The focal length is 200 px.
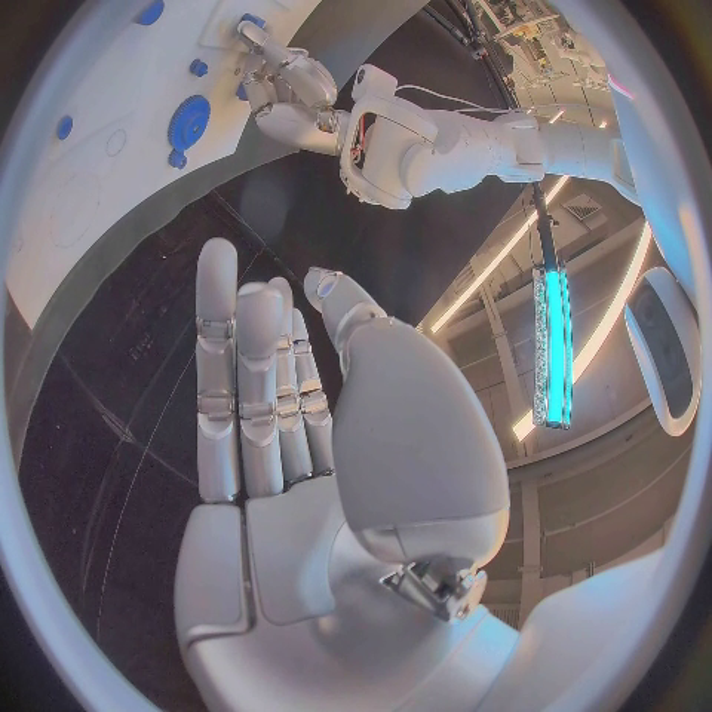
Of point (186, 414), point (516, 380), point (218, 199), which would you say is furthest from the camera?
point (516, 380)

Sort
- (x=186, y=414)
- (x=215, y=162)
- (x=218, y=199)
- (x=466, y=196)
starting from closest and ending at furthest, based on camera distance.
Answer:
(x=215, y=162), (x=186, y=414), (x=218, y=199), (x=466, y=196)

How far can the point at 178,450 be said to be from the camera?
50.6 centimetres

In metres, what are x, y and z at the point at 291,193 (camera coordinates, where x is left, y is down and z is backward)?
(0.273, -0.608, -0.791)

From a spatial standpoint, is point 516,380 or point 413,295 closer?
point 413,295

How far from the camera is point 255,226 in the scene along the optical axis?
32.05 inches

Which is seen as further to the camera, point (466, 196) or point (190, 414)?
point (466, 196)

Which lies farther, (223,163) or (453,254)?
(453,254)

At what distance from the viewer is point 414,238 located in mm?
1051

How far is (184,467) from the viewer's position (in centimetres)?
50.4

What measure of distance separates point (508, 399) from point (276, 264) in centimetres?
279.2

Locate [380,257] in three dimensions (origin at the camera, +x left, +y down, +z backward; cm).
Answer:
(-17.4, -45.2, -107.8)

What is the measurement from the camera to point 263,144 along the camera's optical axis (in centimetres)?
33.9

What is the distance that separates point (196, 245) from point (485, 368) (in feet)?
10.187

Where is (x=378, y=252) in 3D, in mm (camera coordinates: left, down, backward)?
(-164, -467, -1063)

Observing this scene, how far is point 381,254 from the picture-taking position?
107.2 centimetres

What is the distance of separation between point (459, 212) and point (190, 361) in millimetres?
1504

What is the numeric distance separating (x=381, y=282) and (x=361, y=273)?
14.4 centimetres

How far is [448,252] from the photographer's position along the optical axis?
1128 millimetres

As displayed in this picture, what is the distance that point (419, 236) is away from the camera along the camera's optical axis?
1050 mm

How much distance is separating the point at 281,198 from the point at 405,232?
680mm

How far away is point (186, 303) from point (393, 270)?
1.065 m

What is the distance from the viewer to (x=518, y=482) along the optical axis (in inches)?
41.50
